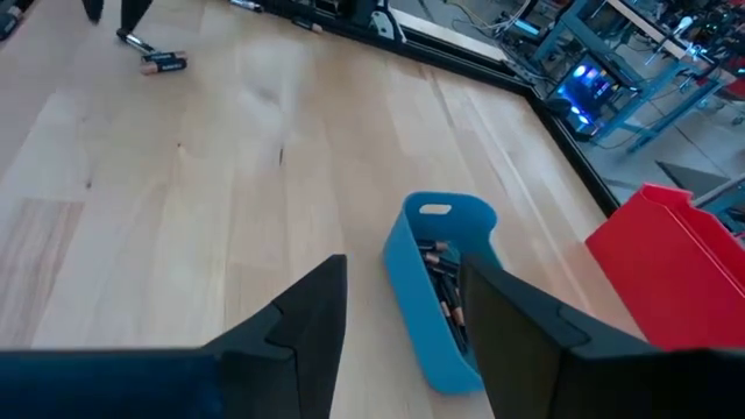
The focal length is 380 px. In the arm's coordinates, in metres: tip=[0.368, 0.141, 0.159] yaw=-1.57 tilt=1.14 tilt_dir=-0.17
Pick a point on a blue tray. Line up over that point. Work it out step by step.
Blue tray: at (463, 221)
Where the gripper would land: below the image
Offset right in the image ≈ 0.127 m
Offset up in the image ≈ 0.168 m
Image right, in the arm's axes = (cos(yaw), sin(yaw)) = (cos(-1.57), sin(-1.57)) = (0.001, -1.000)
Image up, in the arm's axes = (-sin(yaw), cos(yaw)) = (1.000, 0.001)
Move = offset right · image right + offset up · image up = 0.127 · (0.001, -1.000) + 0.168 · (1.000, 0.001) = (0.168, -0.127) m
Goal = tip + move = (0.368, 0.141) + (0.168, -0.127) = (0.536, 0.014) m
Length of the move = √(0.168² + (-0.127)²) = 0.211 m
Lined up before moving (within 0.02 m)? 0.211 ≥ 0.02, so no
